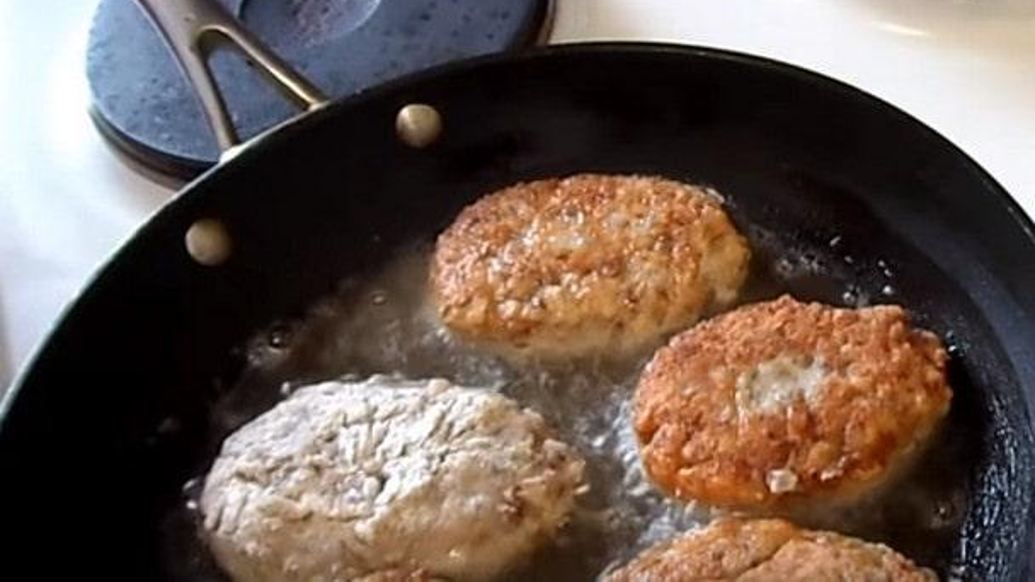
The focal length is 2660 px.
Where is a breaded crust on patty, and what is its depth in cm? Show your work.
Pixel: (584, 266)
Edge pixels: (431, 279), (748, 249)
Span in pixels = √((748 − 431)² + (279 − 249)²) = 318 px
Physical span ≈ 8.8 cm
Distance from the camera = focal length × physical span ÷ span in pixels = 2660 × 8.8 ÷ 318 = 73.6 cm
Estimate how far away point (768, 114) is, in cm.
74.9
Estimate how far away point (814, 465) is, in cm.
68.4
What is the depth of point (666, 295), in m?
0.727
